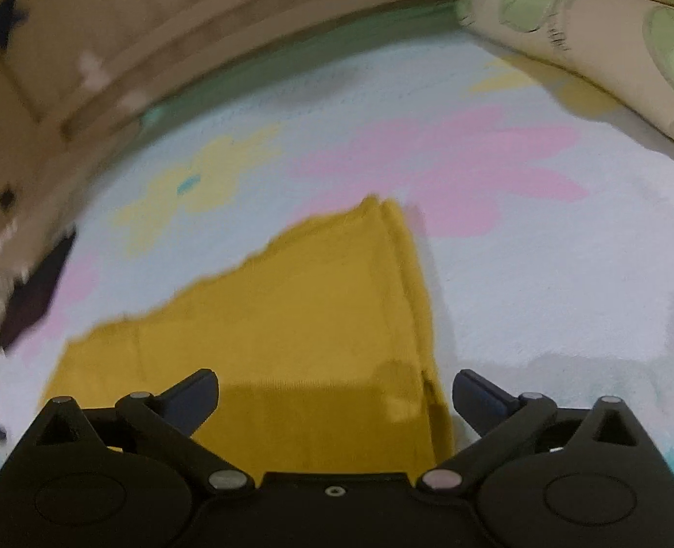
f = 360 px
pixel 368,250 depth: 258 mm
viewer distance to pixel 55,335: 412 mm
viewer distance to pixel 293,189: 384 mm
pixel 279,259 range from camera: 299 mm
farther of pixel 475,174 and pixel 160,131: pixel 160,131
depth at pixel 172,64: 869 mm
